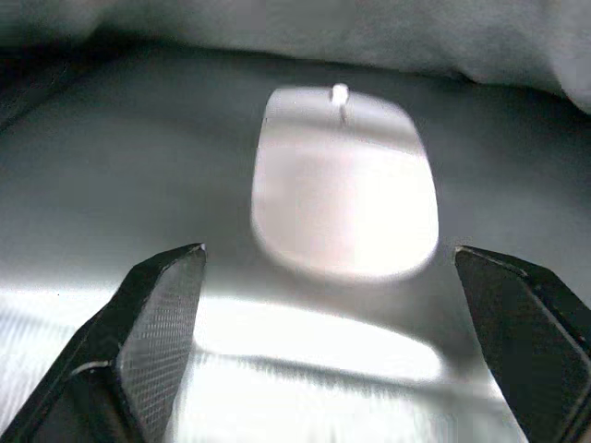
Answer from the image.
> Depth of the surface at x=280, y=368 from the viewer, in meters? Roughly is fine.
0.09
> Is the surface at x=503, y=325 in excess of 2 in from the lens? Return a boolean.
true
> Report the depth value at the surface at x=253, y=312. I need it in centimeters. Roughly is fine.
10
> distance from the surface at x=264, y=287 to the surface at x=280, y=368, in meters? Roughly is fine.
0.02
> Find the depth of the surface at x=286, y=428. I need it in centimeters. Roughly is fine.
8
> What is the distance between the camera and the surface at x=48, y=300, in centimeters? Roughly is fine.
10
